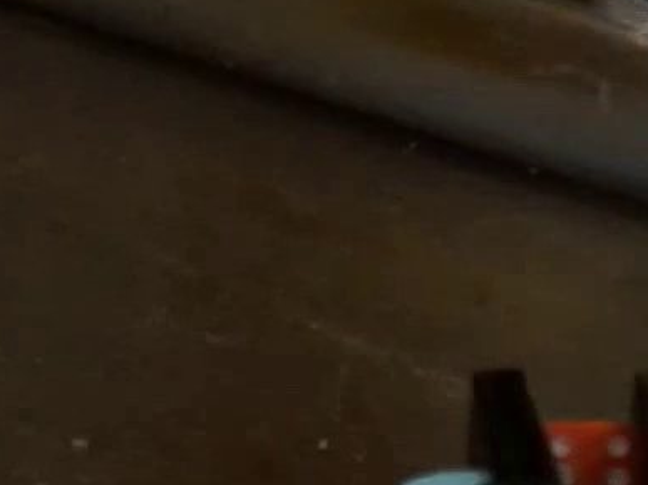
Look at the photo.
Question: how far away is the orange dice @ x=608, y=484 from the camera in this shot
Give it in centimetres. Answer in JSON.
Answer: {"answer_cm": 16.3}

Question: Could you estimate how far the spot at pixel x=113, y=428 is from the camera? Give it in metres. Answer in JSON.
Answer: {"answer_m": 0.274}

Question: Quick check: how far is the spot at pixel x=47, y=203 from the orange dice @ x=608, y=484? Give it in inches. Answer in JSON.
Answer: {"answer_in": 6.3}

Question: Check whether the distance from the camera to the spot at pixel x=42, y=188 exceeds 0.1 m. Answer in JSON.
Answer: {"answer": true}

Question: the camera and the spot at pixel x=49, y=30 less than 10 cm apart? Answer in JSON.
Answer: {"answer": false}

